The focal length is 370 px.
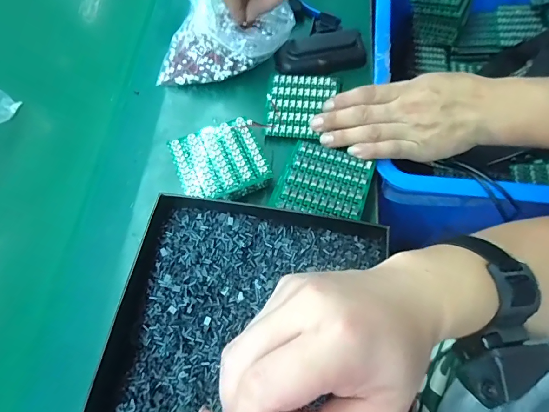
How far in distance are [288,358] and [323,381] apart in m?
0.017

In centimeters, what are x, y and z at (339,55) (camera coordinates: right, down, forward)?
(7.7, -17.9, 44.5)

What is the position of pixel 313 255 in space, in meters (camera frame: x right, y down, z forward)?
(0.030, 0.038, 0.288)

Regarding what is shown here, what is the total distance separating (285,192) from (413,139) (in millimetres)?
142

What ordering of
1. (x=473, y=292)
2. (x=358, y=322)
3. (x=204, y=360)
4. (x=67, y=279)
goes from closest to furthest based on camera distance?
(x=358, y=322) < (x=473, y=292) < (x=204, y=360) < (x=67, y=279)

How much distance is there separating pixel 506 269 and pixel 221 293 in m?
0.198

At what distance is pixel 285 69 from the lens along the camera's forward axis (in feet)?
1.478

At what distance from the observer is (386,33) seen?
46.5cm

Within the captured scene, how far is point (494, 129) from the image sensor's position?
355 millimetres

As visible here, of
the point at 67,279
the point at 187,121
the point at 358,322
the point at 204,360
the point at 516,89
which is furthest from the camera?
the point at 67,279

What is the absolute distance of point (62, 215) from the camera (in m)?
0.899

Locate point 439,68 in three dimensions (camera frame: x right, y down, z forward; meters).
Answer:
(0.333, -0.276, 0.753)

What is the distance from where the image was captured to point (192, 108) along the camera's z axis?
449 mm

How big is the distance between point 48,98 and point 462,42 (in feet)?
3.395

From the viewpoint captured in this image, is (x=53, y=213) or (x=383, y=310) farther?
(x=53, y=213)

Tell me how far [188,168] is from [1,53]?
0.880 meters

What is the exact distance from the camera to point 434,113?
370 mm

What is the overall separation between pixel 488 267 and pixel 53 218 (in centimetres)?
92.4

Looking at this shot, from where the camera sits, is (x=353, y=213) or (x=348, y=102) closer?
(x=353, y=213)

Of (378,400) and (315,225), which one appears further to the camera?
(315,225)

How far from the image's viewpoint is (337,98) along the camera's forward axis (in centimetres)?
40.1

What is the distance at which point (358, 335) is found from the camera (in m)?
0.166

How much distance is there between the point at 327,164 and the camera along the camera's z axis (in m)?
0.377
